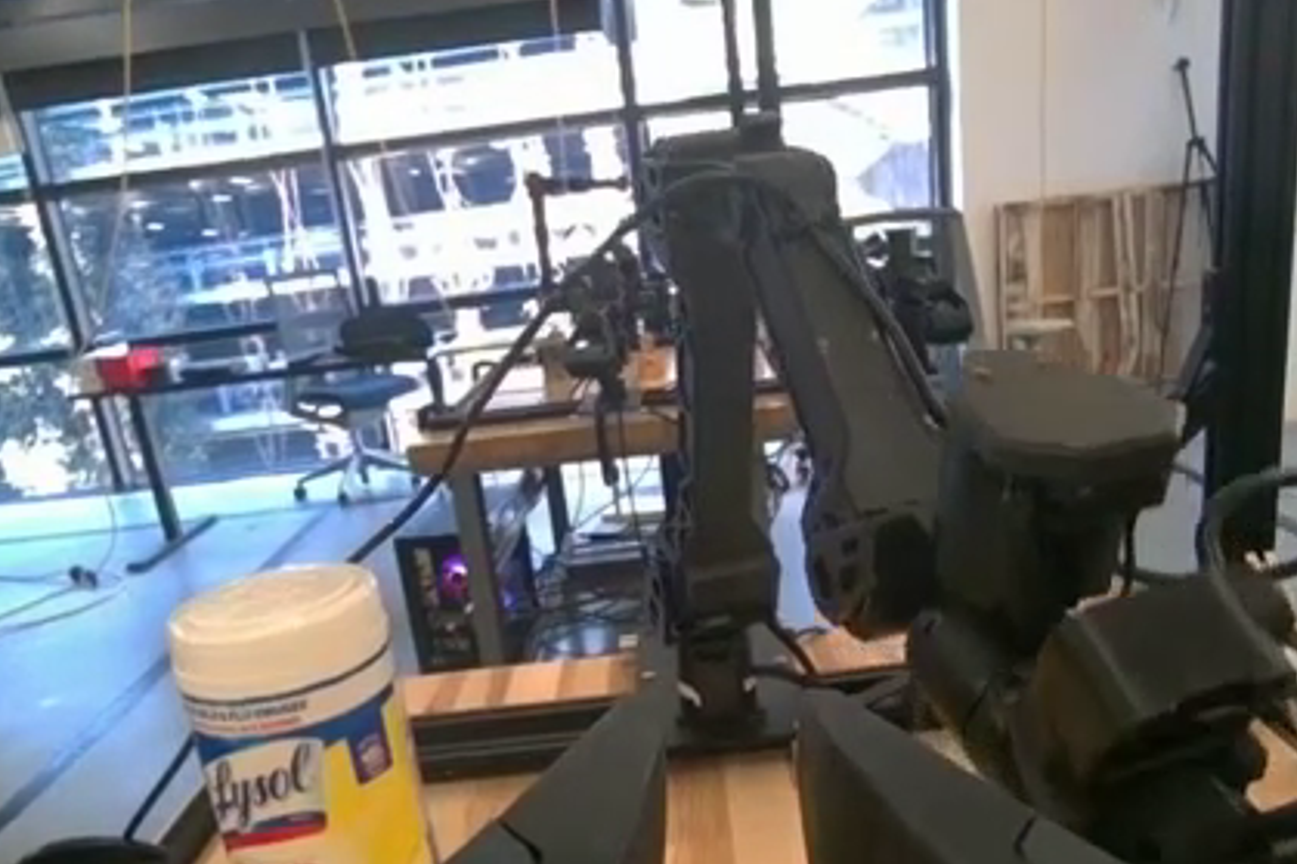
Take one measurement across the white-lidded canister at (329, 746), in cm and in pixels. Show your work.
Actual span: about 10.1 cm
Edges: (204, 778), (408, 727)
Apparent span = sqrt((408 - 204)^2 + (778 - 727)^2) = 210 px
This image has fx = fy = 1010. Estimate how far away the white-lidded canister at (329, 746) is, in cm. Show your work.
Depth = focal length * actual span / apparent span = 1010 * 10.1 / 210 = 48.6 cm
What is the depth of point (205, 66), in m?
4.396
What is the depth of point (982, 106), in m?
4.636
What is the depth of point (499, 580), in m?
2.403
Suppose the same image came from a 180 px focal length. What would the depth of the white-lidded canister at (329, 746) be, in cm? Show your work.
Depth = focal length * actual span / apparent span = 180 * 10.1 / 210 = 8.7 cm
